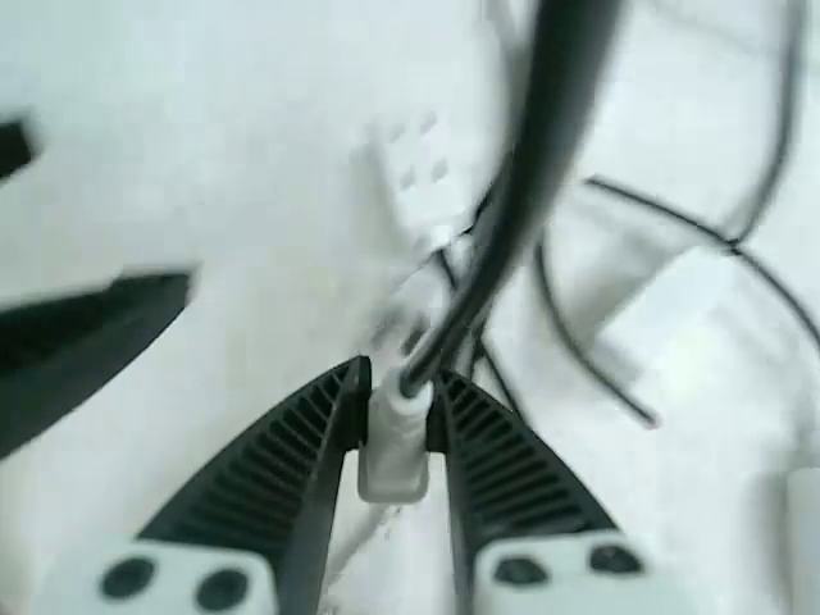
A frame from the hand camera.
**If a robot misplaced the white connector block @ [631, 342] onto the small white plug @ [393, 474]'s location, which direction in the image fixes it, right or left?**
Right

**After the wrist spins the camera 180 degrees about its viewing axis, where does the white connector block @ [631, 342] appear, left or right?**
Left

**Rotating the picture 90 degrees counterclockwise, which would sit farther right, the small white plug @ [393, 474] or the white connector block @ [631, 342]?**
The small white plug

